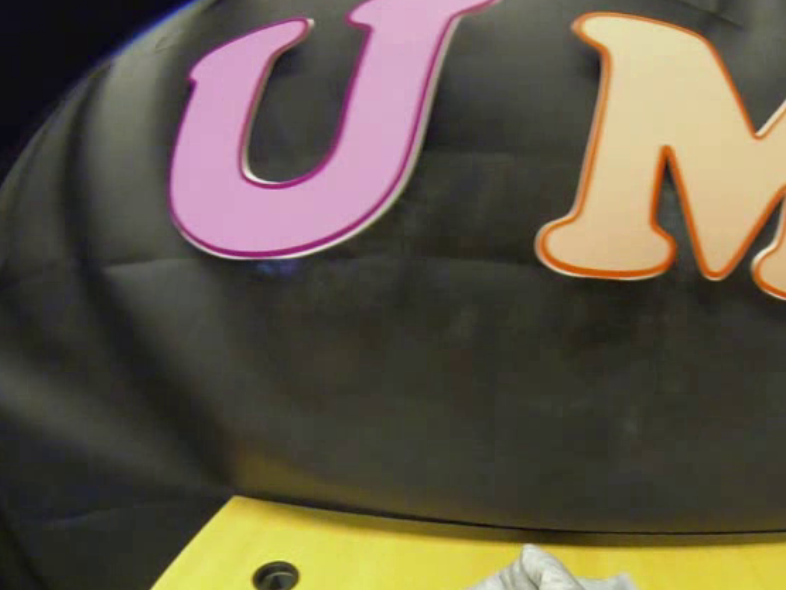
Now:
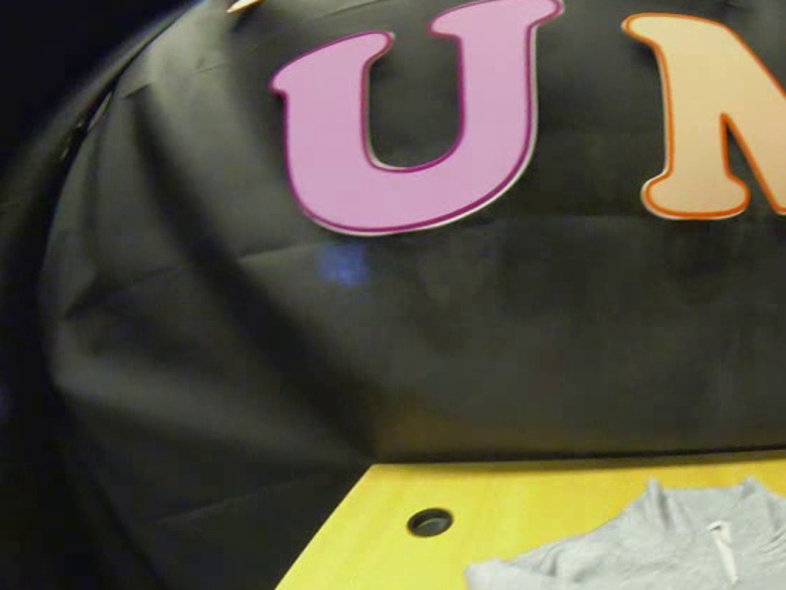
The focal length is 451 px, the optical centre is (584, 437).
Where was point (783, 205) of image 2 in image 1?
[714, 269]
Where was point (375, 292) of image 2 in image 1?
[230, 322]
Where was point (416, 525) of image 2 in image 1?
[262, 578]
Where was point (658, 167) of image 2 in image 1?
[564, 208]
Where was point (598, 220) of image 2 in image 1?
[487, 266]
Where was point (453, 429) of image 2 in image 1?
[309, 477]
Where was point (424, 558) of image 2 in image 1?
out of view
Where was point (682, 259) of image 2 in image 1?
[580, 322]
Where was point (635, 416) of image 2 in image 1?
[504, 487]
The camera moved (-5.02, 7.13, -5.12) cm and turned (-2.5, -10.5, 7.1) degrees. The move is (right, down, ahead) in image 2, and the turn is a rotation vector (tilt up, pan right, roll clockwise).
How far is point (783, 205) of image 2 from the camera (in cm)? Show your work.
Same point in image 1: (714, 269)
Lens distortion: too large to triangulate
Estimated depth ≈ 37.8 cm
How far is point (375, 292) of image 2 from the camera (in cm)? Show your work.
Same point in image 1: (230, 322)
Lens distortion: too large to triangulate
Estimated depth ≈ 41.5 cm
